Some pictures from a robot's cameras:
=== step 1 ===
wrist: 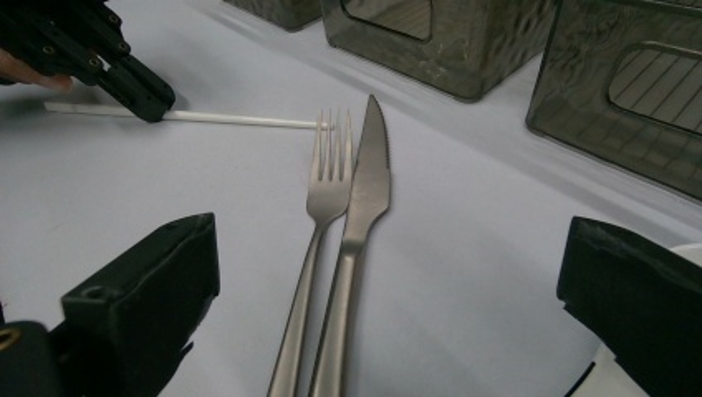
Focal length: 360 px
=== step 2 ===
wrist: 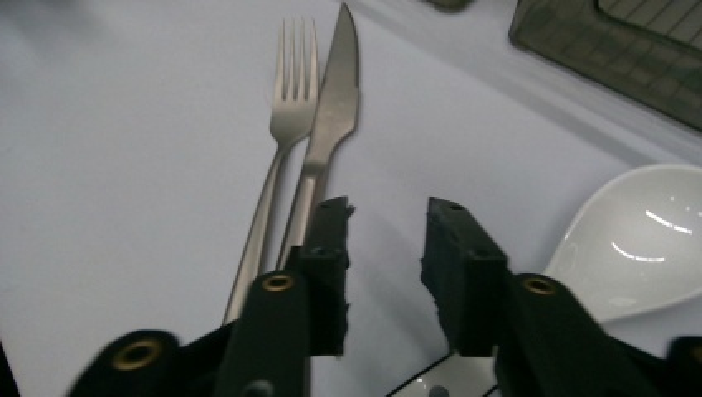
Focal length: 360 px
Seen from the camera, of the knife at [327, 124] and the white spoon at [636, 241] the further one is the knife.
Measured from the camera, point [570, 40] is 16.3 centimetres away.
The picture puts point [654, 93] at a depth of 15.1 centimetres.
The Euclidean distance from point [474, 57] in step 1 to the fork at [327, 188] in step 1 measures 11.3 centimetres.
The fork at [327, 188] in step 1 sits 19.6 centimetres from the camera.
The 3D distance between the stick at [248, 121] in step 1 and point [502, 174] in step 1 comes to 16.5 centimetres.
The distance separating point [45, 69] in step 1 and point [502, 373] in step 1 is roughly 29.5 centimetres.
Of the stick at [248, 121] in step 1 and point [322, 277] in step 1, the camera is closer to point [322, 277] in step 1.
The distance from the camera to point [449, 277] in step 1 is 15.3 centimetres.
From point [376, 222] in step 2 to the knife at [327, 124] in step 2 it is 5.7 centimetres.
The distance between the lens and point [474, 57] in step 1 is 20.5 centimetres.
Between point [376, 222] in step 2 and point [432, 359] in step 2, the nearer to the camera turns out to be point [432, 359] in step 2.
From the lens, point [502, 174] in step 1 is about 18.5 centimetres away.
